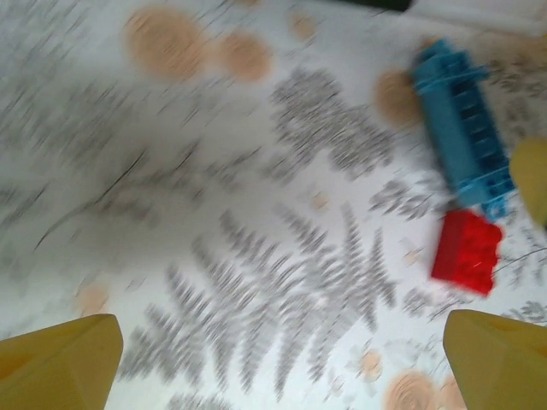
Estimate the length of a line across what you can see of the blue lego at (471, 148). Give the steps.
Real size ≈ 12.2 cm
Edge pixels: (439, 40), (493, 220)
Size in pixels = sqrt((493 - 439)^2 + (220 - 40)^2) = 188 px
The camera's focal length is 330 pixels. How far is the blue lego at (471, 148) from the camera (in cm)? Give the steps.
Distance = focal length * real size / size in pixels = 330 * 12.2 / 188 = 21.4 cm
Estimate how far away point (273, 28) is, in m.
0.192
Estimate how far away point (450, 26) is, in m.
0.242
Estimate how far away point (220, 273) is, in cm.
17.0
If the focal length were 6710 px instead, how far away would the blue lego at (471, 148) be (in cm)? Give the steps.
Distance = focal length * real size / size in pixels = 6710 * 12.2 / 188 = 435.4 cm
